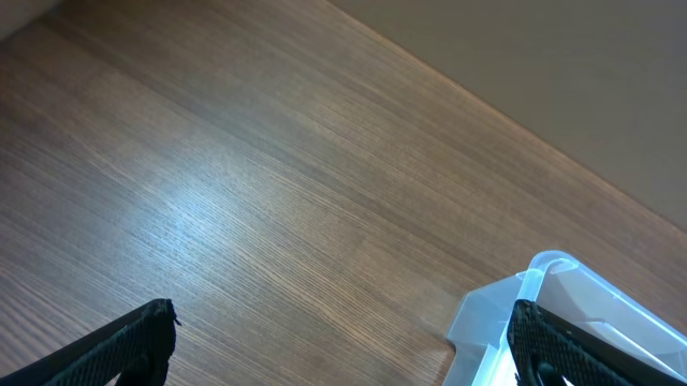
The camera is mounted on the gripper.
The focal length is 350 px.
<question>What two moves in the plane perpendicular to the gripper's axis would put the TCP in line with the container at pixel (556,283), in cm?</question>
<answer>It's 19 centimeters to the right and 13 centimeters down in the gripper's frame.</answer>
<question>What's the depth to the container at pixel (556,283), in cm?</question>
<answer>The depth is 31 centimeters.</answer>
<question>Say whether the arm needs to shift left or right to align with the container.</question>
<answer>Right, I think.</answer>
